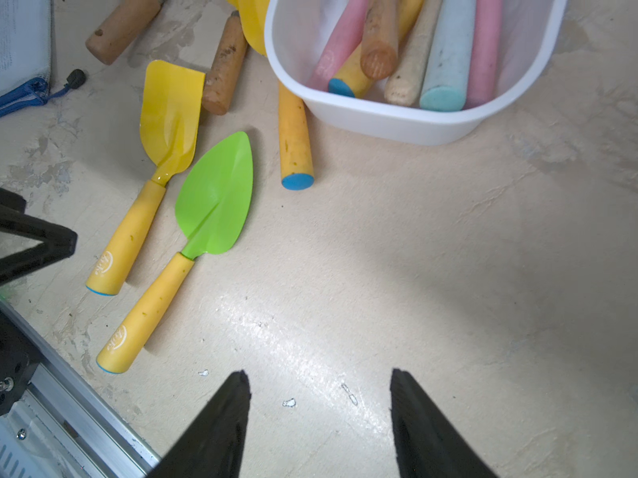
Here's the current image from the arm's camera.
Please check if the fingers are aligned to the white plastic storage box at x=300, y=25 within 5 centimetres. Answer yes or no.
no
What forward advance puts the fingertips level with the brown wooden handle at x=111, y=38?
about 23.9 centimetres
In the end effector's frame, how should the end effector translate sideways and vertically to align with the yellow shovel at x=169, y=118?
14.1 centimetres left; 6.8 centimetres up
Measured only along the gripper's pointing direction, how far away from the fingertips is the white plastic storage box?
about 18.0 centimetres
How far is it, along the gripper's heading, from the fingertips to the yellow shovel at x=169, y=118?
about 20.8 centimetres
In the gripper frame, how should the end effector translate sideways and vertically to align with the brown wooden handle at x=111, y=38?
19.7 centimetres left; 13.0 centimetres up
